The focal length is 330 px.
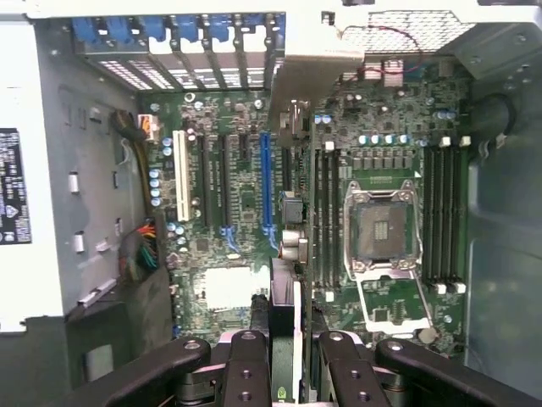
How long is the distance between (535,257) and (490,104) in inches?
5.50

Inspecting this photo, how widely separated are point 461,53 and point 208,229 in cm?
27.3

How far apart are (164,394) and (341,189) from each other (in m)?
0.276

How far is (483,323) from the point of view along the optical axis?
324 mm

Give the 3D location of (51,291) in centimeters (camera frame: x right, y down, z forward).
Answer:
(-12.7, 4.8, 19.0)

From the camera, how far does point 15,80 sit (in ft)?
0.587

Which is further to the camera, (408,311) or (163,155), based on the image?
(408,311)

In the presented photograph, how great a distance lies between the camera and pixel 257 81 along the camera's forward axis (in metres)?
0.297

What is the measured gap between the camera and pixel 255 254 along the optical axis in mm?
340

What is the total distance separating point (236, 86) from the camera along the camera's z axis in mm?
311

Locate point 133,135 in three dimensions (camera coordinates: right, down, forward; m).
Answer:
(-0.111, -0.058, 0.268)

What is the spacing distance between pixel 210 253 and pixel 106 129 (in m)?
0.150

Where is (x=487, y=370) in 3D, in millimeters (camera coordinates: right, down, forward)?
(211, 158, 321)

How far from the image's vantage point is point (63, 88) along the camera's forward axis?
0.662 feet

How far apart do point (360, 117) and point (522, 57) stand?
13.4cm

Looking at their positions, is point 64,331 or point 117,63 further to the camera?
point 117,63

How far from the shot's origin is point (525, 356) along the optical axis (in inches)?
10.60

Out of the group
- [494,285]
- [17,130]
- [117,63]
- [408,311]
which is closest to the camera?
[17,130]

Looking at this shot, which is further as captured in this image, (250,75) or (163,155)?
(163,155)

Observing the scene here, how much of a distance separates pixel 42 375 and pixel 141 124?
0.663 ft

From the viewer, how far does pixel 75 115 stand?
0.215 meters

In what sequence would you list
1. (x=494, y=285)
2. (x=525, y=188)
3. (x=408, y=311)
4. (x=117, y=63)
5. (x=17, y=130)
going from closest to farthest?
(x=17, y=130) < (x=117, y=63) < (x=525, y=188) < (x=494, y=285) < (x=408, y=311)

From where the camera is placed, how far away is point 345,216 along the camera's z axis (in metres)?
0.339
